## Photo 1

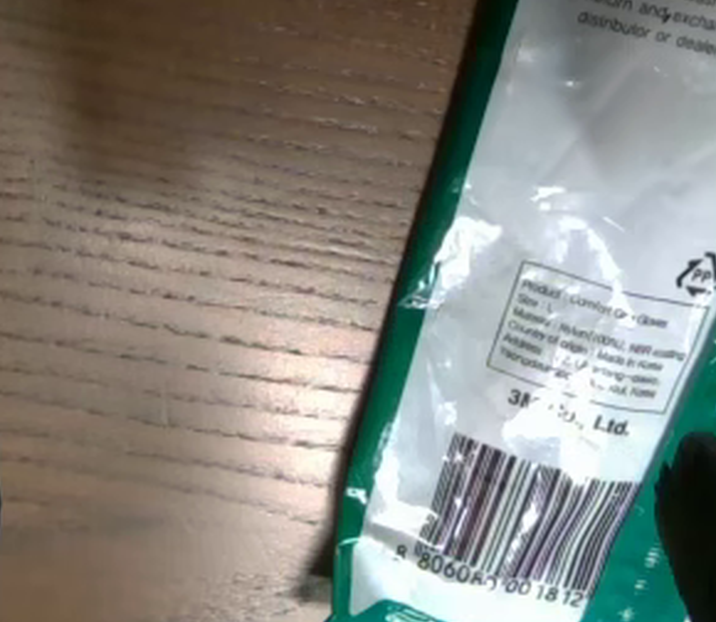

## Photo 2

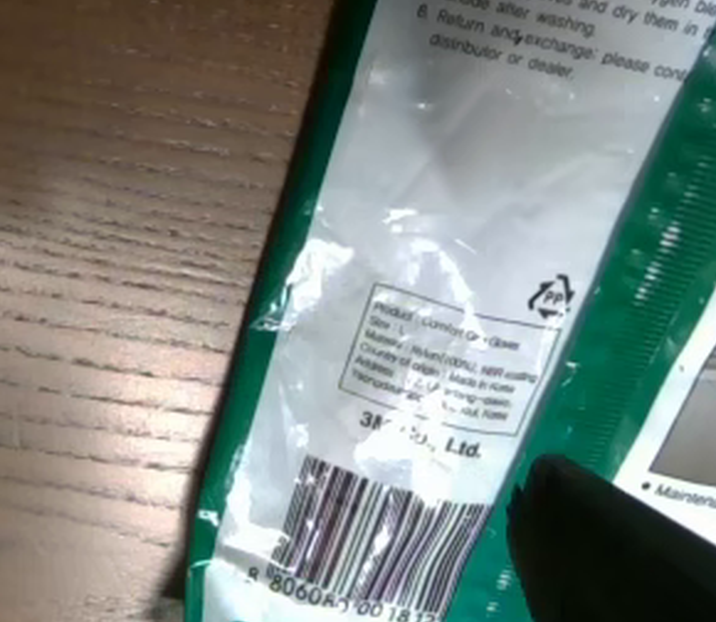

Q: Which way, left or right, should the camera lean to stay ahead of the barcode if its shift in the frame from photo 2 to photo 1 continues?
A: right
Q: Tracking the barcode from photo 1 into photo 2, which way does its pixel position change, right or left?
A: left
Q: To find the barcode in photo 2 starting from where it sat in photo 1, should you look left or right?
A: left
